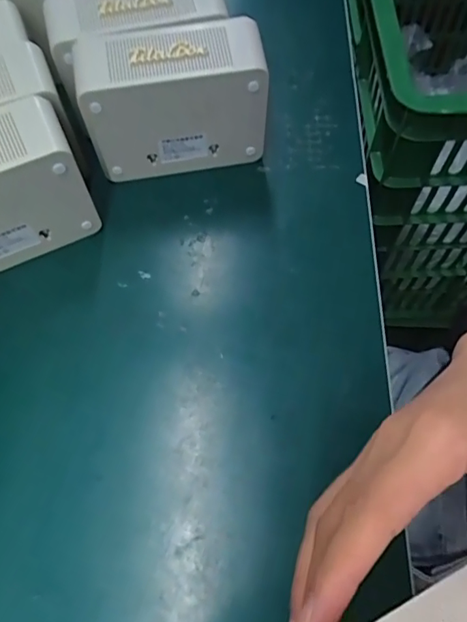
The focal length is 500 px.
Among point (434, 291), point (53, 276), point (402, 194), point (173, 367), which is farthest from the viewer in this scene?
point (434, 291)

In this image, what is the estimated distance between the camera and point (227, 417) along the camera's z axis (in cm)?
35.5

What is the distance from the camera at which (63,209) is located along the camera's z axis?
1.239 ft

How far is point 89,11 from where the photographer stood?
1.226 ft

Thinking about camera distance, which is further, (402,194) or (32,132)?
(402,194)

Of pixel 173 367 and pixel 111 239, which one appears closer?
pixel 173 367

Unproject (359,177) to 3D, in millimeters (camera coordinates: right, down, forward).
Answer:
(109, -115, 433)

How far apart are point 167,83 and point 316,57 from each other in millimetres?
219

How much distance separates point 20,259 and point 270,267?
199 millimetres

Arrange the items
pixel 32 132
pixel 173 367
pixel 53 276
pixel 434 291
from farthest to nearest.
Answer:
pixel 434 291 > pixel 53 276 > pixel 173 367 > pixel 32 132

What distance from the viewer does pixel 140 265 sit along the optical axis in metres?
0.401

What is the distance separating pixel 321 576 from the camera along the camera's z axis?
0.536 ft

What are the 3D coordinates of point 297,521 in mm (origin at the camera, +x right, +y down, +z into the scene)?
(42, 138, 328)

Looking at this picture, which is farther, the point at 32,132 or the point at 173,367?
the point at 173,367

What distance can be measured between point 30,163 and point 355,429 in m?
0.278

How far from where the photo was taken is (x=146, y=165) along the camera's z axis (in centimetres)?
42.4

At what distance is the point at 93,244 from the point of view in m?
0.413

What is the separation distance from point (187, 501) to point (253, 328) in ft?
0.427

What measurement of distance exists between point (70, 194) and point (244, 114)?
0.147m

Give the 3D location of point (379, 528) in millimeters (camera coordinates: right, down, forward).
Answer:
(49, 73, 169)

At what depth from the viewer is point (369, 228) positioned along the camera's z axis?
413 millimetres

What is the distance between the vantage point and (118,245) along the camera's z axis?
0.408m

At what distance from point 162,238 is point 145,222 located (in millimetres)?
22
